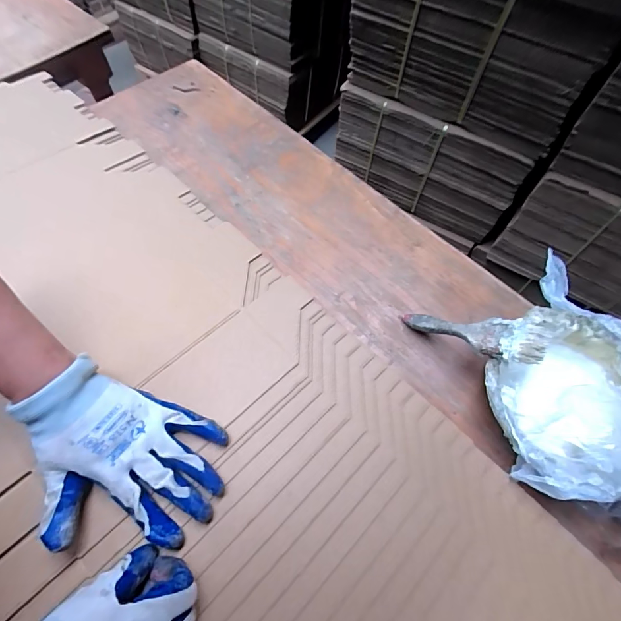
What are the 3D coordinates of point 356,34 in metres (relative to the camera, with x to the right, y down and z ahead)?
(0.106, -0.628, 0.837)

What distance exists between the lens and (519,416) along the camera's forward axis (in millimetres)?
385

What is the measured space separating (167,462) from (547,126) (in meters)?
0.898

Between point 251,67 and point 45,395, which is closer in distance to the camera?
point 45,395

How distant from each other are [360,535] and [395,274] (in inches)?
13.87

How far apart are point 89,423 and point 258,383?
0.162m

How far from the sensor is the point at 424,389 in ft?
1.543

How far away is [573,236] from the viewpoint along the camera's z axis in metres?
0.854

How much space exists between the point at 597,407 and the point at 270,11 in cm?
157.5

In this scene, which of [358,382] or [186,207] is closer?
[358,382]

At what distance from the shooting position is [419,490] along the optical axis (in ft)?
1.236

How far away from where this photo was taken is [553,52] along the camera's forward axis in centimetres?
65.4

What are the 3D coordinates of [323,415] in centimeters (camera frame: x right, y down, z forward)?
(1.4, 11.4, 39.7)

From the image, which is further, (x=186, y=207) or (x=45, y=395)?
(x=186, y=207)

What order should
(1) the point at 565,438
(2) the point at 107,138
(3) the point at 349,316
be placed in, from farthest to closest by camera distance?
(2) the point at 107,138
(3) the point at 349,316
(1) the point at 565,438

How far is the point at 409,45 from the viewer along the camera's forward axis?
2.643ft

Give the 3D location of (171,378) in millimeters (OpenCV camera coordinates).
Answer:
(-153, 74, 403)

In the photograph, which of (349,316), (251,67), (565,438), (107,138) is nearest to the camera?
(565,438)

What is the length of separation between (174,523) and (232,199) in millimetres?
484

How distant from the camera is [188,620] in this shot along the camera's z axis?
0.292 metres

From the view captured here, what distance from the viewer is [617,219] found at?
78.1cm

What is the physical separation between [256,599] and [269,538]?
0.047 metres

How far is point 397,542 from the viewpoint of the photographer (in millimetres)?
355
